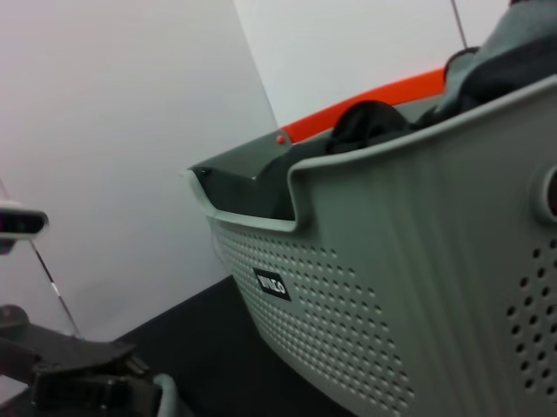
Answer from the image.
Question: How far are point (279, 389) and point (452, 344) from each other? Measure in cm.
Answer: Close to 21.8cm.

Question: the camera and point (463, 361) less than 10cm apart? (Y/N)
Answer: N

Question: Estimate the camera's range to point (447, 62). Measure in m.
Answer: The camera is 0.482m from point (447, 62).

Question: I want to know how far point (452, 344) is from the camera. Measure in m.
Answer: 0.241m from the camera.

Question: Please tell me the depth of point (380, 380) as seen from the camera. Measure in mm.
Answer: About 295mm.

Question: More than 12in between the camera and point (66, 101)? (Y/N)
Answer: Y

